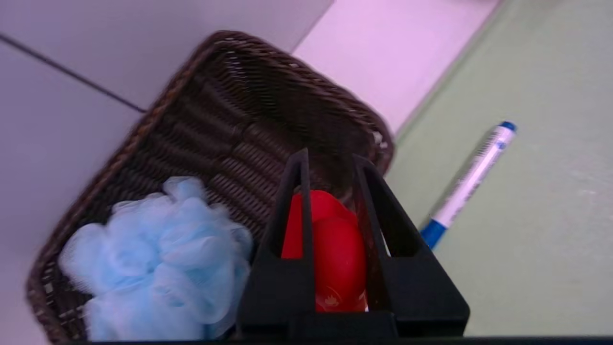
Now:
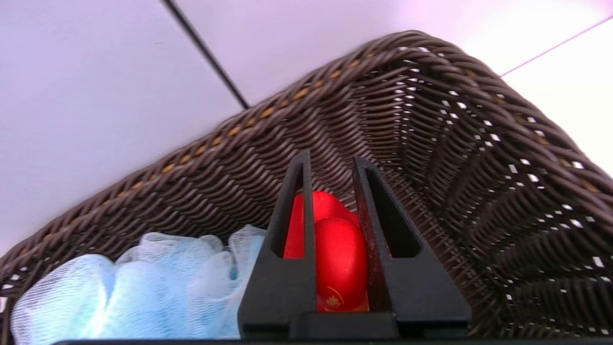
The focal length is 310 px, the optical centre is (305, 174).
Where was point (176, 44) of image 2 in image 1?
[81, 91]
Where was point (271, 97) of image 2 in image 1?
[155, 99]
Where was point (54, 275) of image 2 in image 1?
[71, 240]
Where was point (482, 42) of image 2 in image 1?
[279, 13]
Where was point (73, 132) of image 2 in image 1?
[44, 162]
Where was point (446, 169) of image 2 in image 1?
[279, 101]
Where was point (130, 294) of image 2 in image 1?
[116, 230]
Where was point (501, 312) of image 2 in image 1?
[343, 170]
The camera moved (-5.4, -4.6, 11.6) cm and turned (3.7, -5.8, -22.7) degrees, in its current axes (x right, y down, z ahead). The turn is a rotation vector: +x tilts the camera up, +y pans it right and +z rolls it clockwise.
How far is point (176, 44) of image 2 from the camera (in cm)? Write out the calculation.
Same point in image 1: (81, 91)
Lens distortion: small
Corrected for the turn = (81, 91) rotated by (-3.7, 5.8, 22.7) degrees = (170, 48)
Shift in x = 170 − 176 = -6 px, too small to triangulate
Depth ≈ 12.6 cm
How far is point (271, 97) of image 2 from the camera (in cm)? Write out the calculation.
Same point in image 1: (155, 99)
Lens distortion: small
Corrected for the turn = (155, 99) rotated by (-3.7, 5.8, 22.7) degrees = (227, 79)
Shift in x = 227 − 271 = -44 px
Pixels from centre = 227 − 305 = -78 px
Depth = (focal length × move right − pixels from centre × move ahead) / shift = (310 × (-5.4) − (-78) × 11.6) / (-44) = (-1674 − (-904.8)) / (-44) = -769.2 / (-44) = 17.5 cm
